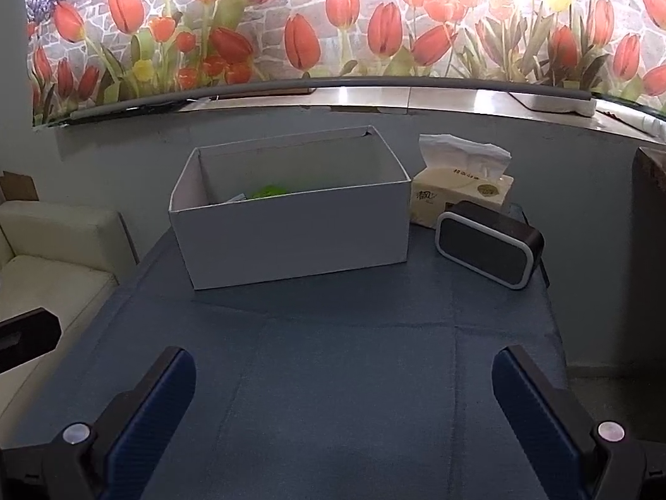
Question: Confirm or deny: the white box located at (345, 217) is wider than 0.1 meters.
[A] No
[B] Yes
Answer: B

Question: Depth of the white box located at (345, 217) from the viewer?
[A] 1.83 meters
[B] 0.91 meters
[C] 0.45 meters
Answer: C

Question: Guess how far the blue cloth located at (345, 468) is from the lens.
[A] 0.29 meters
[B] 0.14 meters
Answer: A

